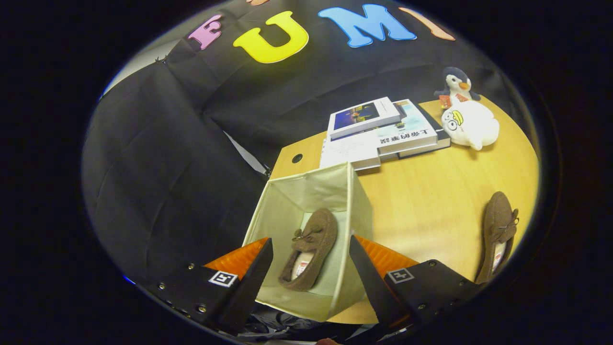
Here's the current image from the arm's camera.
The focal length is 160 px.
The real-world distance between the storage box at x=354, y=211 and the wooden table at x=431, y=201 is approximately 21.9 cm.
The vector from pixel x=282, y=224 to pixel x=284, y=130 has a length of 66.6 cm.
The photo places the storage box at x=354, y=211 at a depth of 20.5 cm.
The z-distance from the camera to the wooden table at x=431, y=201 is 27.2 cm.
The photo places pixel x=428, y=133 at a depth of 29.7 cm.
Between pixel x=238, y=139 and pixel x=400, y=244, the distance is 107.0 cm.
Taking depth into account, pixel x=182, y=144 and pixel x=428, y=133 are 108.0 cm apart.
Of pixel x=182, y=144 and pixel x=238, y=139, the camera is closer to pixel x=182, y=144.
